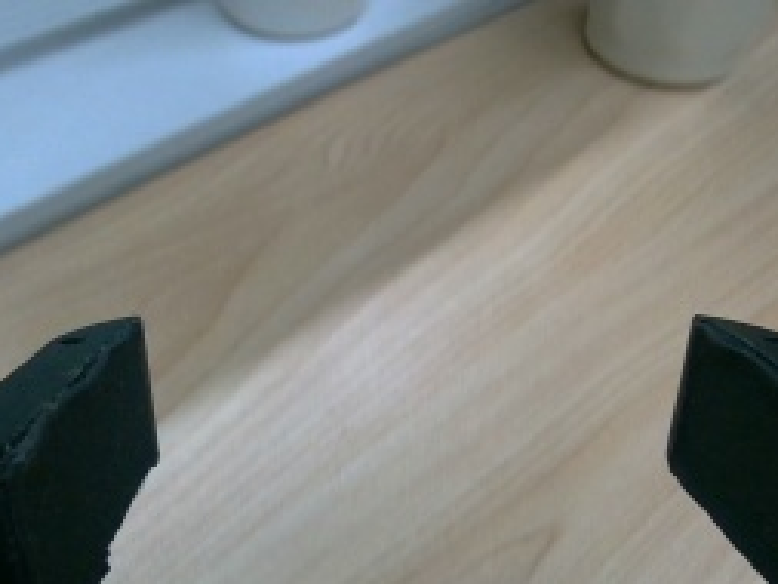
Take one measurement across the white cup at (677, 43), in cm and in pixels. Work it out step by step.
Real size ≈ 6.4 cm
Opposite edges: (588, 43), (748, 43)
Apparent size = 748 - 588 = 160 px
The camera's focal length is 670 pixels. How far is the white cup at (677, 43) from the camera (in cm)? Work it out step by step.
Depth = focal length · real size / apparent size = 670 · 6.4 / 160 = 26.8 cm
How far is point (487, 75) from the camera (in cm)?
29.1
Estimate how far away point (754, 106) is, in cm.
28.5
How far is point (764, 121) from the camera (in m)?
0.28
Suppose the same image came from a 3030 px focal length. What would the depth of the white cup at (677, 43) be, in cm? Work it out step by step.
Depth = focal length · real size / apparent size = 3030 · 6.4 / 160 = 121.2 cm
